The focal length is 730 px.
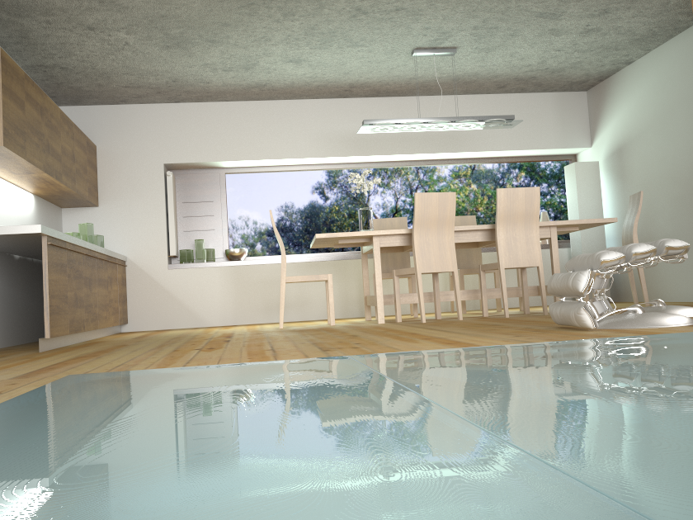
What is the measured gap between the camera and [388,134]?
820cm

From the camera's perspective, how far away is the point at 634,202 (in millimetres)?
6731

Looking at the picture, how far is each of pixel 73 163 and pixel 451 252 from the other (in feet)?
11.6

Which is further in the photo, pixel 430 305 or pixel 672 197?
pixel 430 305

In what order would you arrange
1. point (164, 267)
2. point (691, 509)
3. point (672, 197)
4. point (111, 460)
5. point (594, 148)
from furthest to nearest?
point (594, 148), point (164, 267), point (672, 197), point (111, 460), point (691, 509)

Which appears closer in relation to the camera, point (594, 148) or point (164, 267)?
point (164, 267)

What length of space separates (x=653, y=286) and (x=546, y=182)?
2.00 m

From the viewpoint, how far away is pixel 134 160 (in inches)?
307

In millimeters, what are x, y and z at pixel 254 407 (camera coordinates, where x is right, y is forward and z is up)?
(-214, 1704, -342)

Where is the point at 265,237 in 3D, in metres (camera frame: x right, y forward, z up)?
(-0.93, 8.38, 0.26)

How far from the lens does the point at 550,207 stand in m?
8.86

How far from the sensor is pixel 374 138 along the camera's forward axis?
8.18m

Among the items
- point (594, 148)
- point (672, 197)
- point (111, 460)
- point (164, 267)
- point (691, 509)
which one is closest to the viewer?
point (691, 509)

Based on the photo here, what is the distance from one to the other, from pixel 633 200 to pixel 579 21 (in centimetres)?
171

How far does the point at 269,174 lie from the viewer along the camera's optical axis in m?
8.43

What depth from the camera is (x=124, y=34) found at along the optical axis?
5.81 m

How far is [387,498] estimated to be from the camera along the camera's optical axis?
0.89 meters

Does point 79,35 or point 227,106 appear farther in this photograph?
point 227,106

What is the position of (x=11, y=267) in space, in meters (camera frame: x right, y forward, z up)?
(-2.75, 5.93, -0.06)

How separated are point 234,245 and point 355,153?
1.73 meters

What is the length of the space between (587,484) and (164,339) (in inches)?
190

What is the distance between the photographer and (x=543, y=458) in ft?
3.45

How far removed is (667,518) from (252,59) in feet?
20.8
